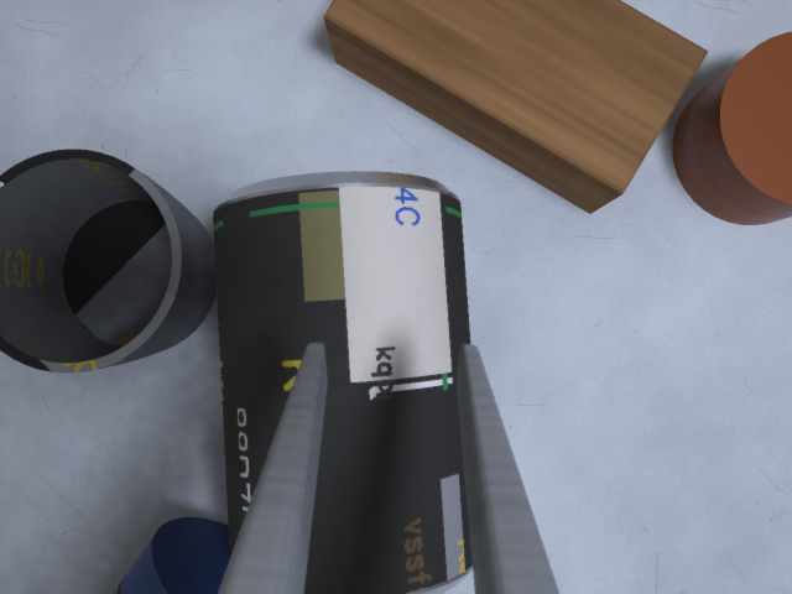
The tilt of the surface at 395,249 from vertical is 63°.
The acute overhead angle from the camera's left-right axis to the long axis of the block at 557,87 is 31°.
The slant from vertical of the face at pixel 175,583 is 0°.
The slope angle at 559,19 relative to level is 0°.
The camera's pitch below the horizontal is 87°.
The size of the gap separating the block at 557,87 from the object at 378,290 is 2.8 cm.
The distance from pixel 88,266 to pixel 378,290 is 12.8 cm.
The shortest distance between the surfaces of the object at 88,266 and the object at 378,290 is 0.8 cm.
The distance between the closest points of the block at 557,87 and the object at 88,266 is 7.3 cm.
